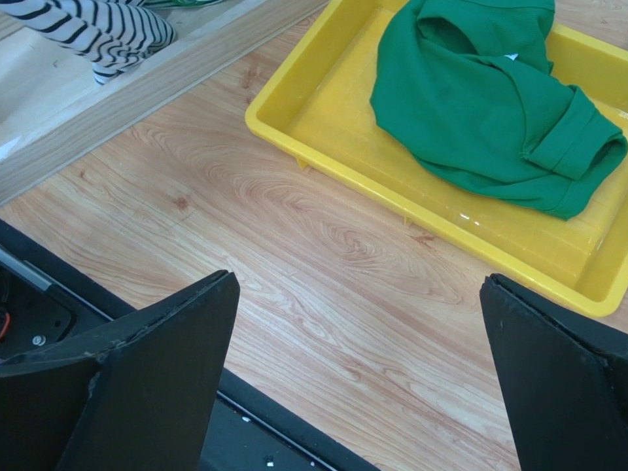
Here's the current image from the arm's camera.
Query: Which image direction, left or right, takes a centred tool toward the clothing @ (505, 131)?
Result: right
Query: Suppose another picture is butted against this photo's left edge. Is the tray @ (572, 259) nearer that shared border than the opposite edge?
Result: no
Query: If you pull the clothing @ (505, 131) toward the centre of the photo, on which side of it are you, left or right?
Result: left
